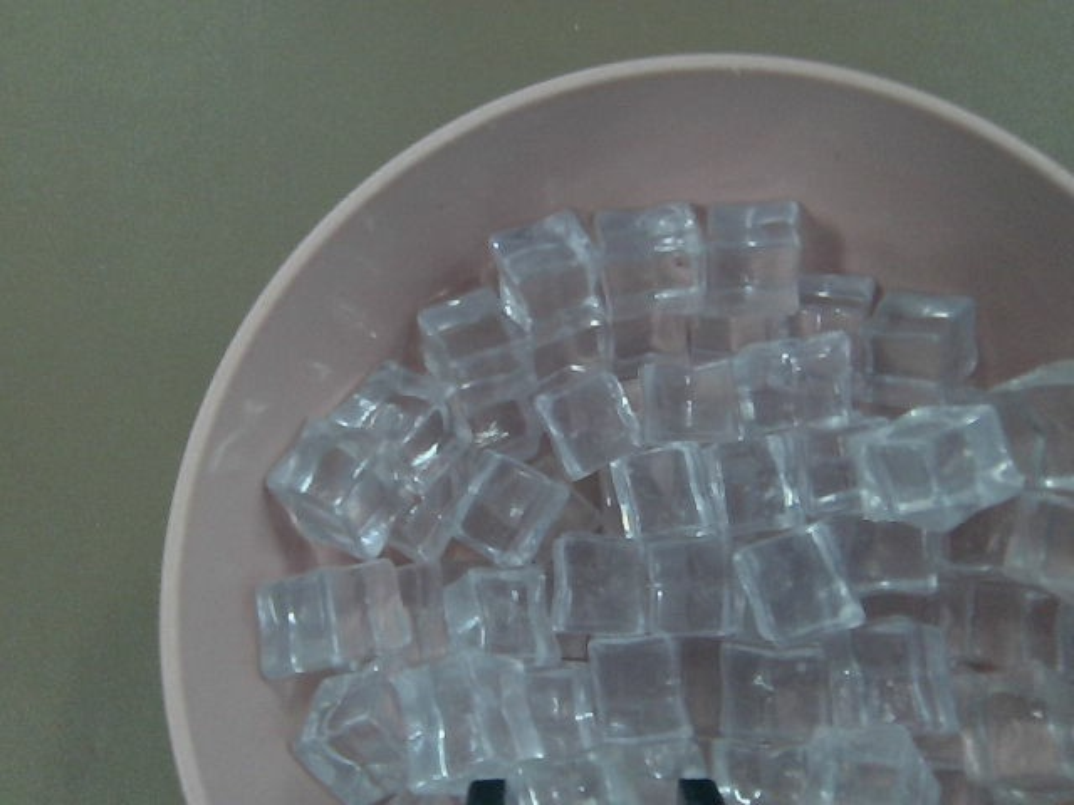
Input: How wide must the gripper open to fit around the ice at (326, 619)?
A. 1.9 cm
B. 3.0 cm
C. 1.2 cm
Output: B
